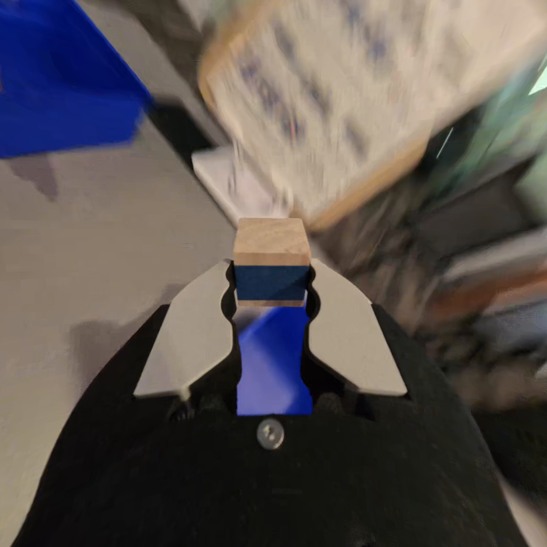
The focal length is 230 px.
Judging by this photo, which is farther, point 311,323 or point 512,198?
point 512,198

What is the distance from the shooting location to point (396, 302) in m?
2.273

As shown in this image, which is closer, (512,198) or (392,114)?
(392,114)

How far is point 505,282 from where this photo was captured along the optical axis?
7.222 feet

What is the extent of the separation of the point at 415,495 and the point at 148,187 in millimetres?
473

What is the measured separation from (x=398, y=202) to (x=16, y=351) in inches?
179.51

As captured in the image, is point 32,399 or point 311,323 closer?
point 311,323

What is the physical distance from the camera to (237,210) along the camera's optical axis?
1.640 ft

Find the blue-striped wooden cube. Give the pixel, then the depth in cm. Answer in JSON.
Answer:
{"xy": [271, 262], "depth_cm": 11.3}

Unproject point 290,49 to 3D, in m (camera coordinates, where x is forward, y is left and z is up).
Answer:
(0.336, -0.025, 0.327)

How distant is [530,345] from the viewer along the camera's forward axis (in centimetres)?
68.6

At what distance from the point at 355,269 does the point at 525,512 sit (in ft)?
7.500

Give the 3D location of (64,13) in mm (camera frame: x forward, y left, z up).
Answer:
(350, 318, 396)

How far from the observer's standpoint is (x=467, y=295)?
2.439 meters

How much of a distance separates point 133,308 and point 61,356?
0.085 m

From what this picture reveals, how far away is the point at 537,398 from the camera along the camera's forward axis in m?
0.804

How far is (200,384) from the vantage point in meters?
0.065

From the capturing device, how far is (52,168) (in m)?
0.322
